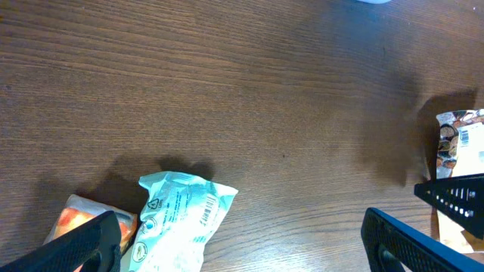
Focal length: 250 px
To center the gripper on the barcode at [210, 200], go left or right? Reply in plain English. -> Measured against the claw, the barcode at [210, 200] lies left.
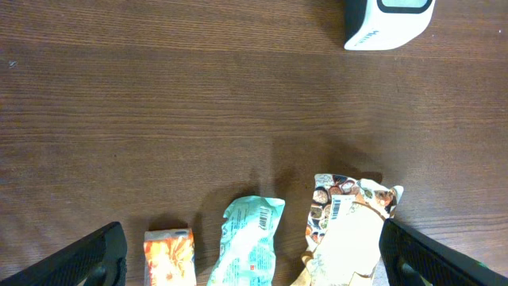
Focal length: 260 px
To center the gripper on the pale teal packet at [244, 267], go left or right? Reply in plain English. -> Measured against the claw, the pale teal packet at [244, 267] lies left.
